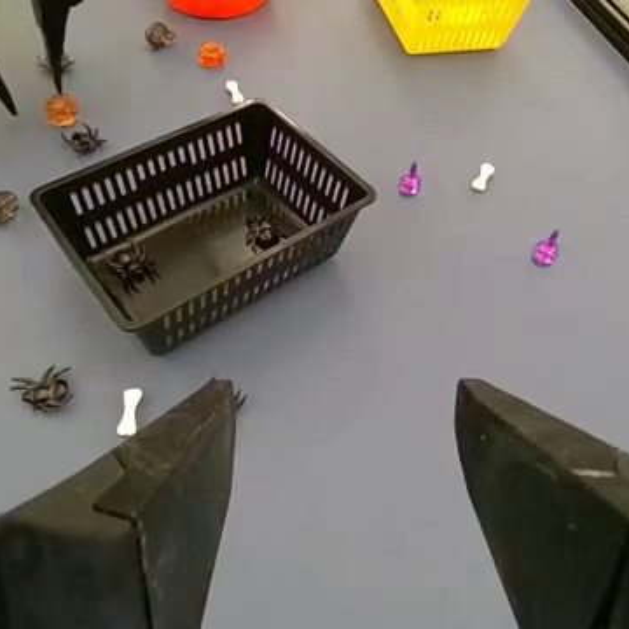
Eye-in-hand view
do i go right to grab the black basket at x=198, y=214?

nope

Vertically, in the tool's frame, how far is it from the tool tip's line to the white bone?

down: 9.0 centimetres

How far should the end effector advance along its axis to be level with the black spider?

16.4 centimetres

How far into the scene is the black basket, counting from the camera?

36.8 centimetres

Relative to my fingertips, how far to the side is the black spider?

left: 14.0 centimetres

